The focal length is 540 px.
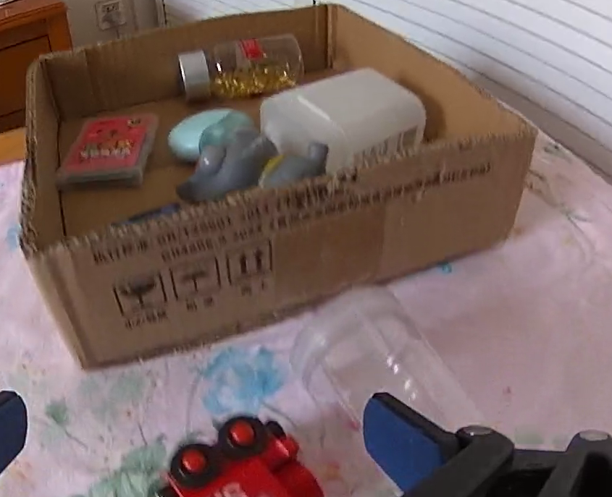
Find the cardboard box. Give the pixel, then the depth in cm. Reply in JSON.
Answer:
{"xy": [274, 248], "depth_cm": 23.2}

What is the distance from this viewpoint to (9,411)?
0.116 m

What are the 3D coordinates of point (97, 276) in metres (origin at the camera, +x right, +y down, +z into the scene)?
(-0.081, 0.011, 0.201)

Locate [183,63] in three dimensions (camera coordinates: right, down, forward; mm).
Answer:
(-87, -140, 380)

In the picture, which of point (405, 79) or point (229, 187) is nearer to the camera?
point (229, 187)

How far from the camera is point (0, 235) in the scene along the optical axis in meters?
0.308

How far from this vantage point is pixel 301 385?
239 mm

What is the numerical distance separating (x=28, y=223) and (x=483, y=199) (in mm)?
220

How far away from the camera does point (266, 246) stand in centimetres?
22.9

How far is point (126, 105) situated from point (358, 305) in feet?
0.961

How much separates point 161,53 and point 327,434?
31.8 centimetres

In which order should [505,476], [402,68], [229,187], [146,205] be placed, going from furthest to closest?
1. [402,68]
2. [146,205]
3. [229,187]
4. [505,476]

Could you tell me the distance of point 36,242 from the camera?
194 mm

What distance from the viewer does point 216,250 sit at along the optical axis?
0.718ft

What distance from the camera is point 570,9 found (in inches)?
18.12

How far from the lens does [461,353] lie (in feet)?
0.837

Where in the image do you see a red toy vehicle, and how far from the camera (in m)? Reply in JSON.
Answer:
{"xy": [243, 483], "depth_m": 0.175}

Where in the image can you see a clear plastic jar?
(376,357)

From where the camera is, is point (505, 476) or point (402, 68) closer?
point (505, 476)

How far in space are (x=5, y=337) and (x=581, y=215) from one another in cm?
36.5
